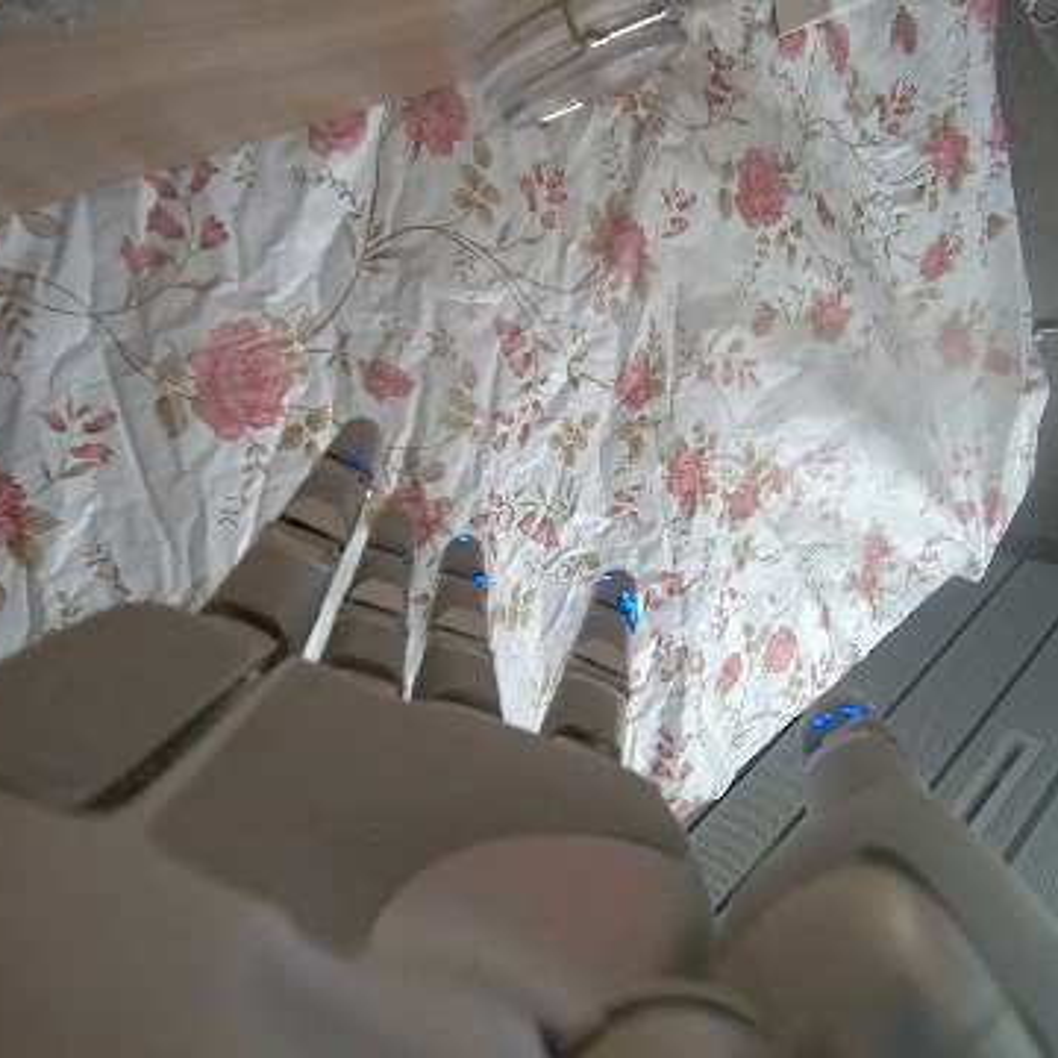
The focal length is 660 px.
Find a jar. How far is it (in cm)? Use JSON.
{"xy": [562, 54], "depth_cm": 19.9}
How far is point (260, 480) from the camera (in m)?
0.54
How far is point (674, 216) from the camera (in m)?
0.67
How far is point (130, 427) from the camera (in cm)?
48.3
